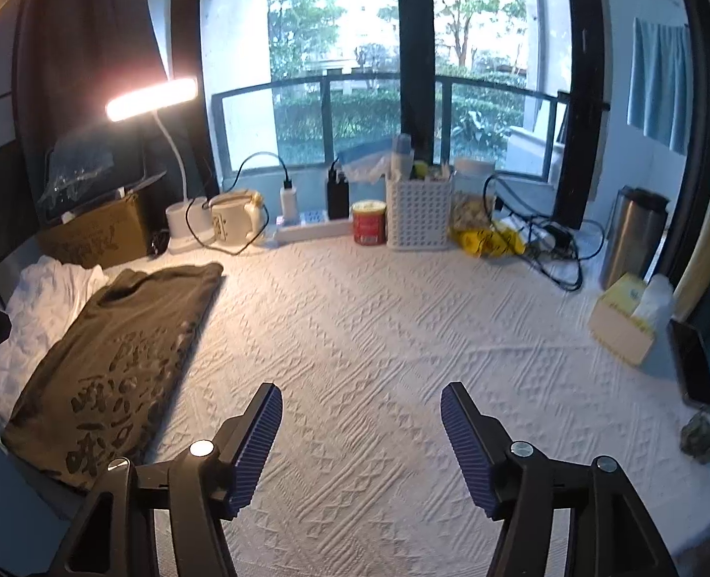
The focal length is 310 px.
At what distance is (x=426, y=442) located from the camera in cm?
22.0

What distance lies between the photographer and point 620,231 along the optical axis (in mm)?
311

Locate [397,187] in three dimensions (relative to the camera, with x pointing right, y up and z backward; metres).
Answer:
(0.060, 0.146, -0.427)

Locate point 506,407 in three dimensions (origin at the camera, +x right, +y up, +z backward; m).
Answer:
(0.134, -0.103, -0.237)

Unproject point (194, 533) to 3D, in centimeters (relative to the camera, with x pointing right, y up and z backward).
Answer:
(-3.2, -4.8, -4.1)

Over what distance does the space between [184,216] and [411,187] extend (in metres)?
0.425

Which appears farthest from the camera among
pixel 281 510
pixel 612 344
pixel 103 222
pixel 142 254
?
pixel 142 254

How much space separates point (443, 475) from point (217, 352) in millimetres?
261

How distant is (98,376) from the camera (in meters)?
0.255

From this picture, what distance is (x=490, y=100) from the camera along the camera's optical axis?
1.686 metres

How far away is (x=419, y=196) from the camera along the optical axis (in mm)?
432

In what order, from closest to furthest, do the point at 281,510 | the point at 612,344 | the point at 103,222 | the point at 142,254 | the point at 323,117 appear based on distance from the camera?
the point at 281,510
the point at 612,344
the point at 103,222
the point at 142,254
the point at 323,117

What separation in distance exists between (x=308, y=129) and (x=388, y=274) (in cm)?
173.4

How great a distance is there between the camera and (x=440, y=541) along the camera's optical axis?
15.5 centimetres

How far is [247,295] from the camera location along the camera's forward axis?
0.405 metres

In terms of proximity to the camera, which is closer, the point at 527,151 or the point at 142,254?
the point at 142,254

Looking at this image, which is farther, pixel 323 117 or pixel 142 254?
pixel 323 117

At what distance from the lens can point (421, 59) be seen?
47.3cm

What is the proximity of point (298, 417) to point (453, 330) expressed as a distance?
0.184 m

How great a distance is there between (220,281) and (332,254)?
0.179 m

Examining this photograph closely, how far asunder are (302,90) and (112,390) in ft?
6.152

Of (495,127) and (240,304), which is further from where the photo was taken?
(495,127)

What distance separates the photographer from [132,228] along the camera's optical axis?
48.0cm
